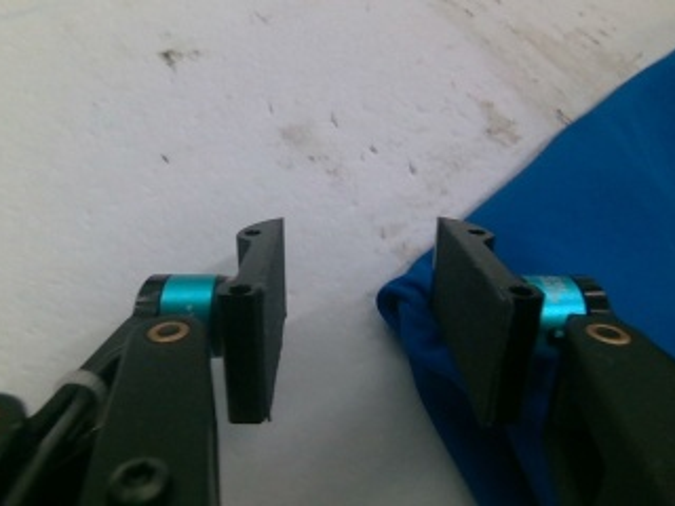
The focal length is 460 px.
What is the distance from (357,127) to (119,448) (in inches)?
4.93

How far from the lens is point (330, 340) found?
0.114 meters

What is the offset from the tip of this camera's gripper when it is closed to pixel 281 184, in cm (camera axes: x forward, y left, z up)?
(2.2, 2.2, 2.2)

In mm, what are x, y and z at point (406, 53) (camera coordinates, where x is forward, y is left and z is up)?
(179, -27, 78)

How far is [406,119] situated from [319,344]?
3.48 inches

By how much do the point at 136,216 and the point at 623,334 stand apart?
110mm

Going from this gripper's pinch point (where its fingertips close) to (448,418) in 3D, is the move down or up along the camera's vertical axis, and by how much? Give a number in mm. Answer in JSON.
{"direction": "down", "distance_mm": 36}

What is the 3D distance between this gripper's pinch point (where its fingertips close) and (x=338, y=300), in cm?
1.4

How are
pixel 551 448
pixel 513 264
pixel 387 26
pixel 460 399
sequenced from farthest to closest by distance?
1. pixel 387 26
2. pixel 513 264
3. pixel 460 399
4. pixel 551 448

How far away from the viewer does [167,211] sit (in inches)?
4.77

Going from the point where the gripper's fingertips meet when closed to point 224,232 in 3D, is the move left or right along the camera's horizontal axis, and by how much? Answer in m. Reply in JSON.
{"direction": "left", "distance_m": 0.036}

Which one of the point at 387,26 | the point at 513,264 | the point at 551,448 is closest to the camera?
the point at 551,448

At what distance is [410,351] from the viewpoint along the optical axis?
0.368 ft

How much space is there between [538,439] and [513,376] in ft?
0.051

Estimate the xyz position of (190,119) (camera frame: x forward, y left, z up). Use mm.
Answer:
(139, 45, 41)

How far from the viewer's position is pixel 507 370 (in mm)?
76

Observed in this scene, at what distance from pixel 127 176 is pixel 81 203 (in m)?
0.014

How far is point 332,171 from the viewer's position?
0.141 metres

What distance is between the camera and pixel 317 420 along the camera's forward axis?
4.07 inches

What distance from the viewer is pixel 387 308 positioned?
117mm

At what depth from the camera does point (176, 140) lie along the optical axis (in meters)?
0.134

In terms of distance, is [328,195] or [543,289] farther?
[328,195]

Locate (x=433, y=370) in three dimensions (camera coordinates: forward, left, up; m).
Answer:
(0.107, -0.022, -0.027)

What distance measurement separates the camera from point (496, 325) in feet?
0.251

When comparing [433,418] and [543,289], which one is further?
[433,418]

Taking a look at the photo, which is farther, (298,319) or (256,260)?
(298,319)

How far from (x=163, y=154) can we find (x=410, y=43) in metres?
0.110
